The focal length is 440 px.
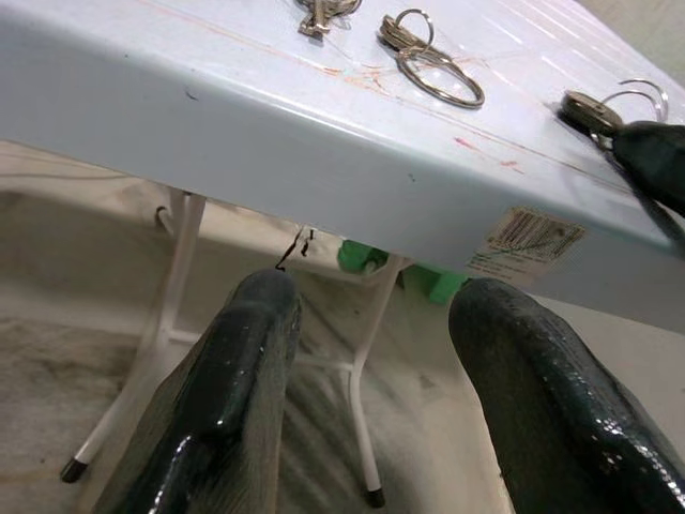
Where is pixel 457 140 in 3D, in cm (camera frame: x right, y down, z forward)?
(4.0, -4.2, 15.9)

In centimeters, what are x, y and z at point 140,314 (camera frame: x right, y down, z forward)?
(-42.3, 12.0, 86.9)

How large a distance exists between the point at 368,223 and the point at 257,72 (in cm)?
6.1

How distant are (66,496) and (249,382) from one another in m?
0.79

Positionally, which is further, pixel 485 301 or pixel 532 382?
pixel 485 301

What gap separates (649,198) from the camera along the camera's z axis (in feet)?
0.65

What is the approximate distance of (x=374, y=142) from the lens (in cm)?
13.7

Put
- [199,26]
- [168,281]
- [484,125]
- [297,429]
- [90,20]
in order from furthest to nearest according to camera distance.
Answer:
[297,429]
[168,281]
[484,125]
[199,26]
[90,20]

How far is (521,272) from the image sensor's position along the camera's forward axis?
17.6 cm

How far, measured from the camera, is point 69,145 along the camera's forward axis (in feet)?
0.42

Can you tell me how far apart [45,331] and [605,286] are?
92.6 cm

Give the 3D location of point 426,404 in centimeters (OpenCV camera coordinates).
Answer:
(17.3, 33.6, 97.2)

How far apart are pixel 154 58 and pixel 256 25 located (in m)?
0.05

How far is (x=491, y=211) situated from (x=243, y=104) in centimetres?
9.2

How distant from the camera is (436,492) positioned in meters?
0.85

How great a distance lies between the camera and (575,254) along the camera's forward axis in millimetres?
171

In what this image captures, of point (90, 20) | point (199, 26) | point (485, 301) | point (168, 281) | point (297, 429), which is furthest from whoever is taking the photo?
point (297, 429)

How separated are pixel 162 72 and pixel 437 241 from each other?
0.11m

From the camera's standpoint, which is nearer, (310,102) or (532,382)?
(532,382)

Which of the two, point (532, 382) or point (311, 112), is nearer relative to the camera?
point (532, 382)

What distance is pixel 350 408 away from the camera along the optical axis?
855mm

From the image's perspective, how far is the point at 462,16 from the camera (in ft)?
1.04

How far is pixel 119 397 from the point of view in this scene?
751mm
